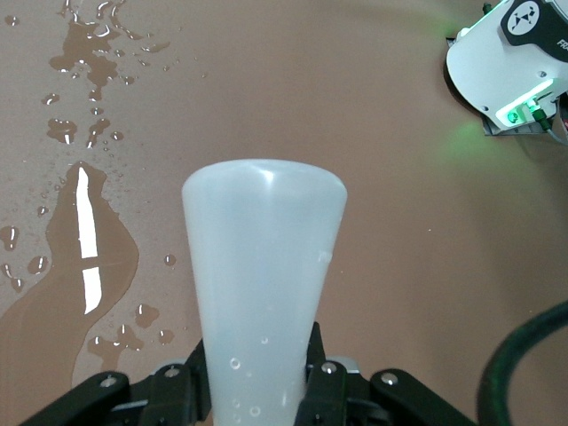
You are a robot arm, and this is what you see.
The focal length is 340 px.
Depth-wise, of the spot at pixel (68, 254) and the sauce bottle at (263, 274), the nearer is the sauce bottle at (263, 274).
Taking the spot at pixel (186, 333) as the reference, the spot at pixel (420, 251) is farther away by 114 mm.
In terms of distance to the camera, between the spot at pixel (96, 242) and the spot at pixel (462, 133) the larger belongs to the spot at pixel (462, 133).
